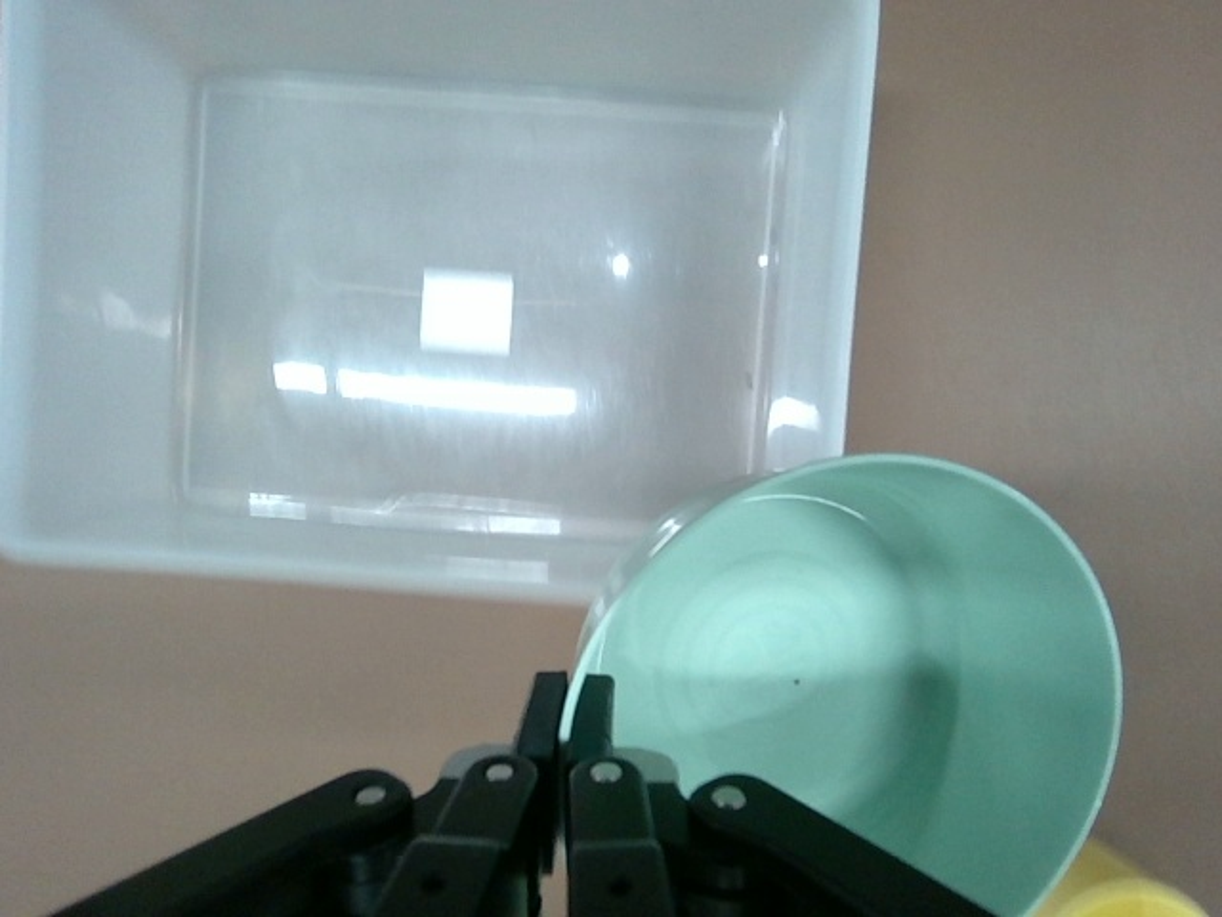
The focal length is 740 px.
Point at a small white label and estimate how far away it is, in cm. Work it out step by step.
Position in the image: (464, 304)
Edge pixels: (423, 309), (510, 314)
Size in the image = sqrt((510 - 423)^2 + (314 - 309)^2) = 87 px
Actual size ≈ 4.4 cm
Depth = focal length * actual size / size in the image = 740 * 4.4 / 87 = 37.4 cm
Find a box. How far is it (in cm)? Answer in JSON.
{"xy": [405, 295], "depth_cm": 37.0}
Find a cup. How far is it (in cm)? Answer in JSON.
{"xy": [875, 635], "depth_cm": 19.4}
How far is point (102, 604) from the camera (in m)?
0.379
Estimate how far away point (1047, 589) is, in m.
0.156
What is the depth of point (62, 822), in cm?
38.4
